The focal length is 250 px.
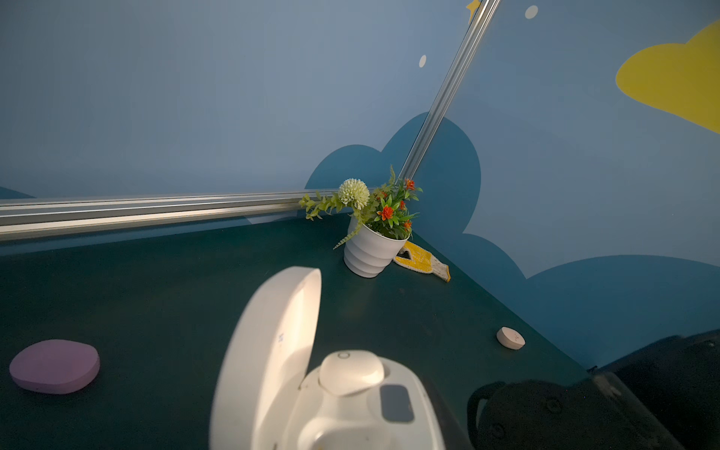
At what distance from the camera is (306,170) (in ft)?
1.888

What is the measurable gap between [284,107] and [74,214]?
326 millimetres

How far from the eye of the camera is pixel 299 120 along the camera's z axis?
0.492 m

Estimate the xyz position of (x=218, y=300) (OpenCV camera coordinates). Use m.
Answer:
(-0.204, 0.070, 0.381)

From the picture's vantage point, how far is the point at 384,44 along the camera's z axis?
51.9 centimetres

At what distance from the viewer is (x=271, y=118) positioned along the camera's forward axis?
45.4 centimetres

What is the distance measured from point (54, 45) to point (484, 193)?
0.842 metres

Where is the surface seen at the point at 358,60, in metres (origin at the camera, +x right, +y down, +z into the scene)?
(0.007, -0.350, 0.501)

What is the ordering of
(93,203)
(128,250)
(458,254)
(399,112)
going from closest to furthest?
(93,203) < (128,250) < (399,112) < (458,254)

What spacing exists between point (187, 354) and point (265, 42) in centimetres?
42.3

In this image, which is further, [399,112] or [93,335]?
[399,112]

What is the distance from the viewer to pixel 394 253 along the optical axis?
0.528 m

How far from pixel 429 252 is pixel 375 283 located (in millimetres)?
265

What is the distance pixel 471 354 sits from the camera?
0.510 metres

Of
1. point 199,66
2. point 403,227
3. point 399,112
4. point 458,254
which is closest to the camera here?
point 199,66

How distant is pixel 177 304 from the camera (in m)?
0.352

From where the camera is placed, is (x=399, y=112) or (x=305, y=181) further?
(x=399, y=112)

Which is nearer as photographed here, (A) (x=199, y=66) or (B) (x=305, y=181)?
(A) (x=199, y=66)

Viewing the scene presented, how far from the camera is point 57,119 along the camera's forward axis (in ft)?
0.956

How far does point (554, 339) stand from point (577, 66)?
0.635 m

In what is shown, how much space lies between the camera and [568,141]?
1.988 feet

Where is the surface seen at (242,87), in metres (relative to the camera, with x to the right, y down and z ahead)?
(-0.176, -0.238, 0.395)

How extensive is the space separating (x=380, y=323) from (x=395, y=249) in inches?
5.53
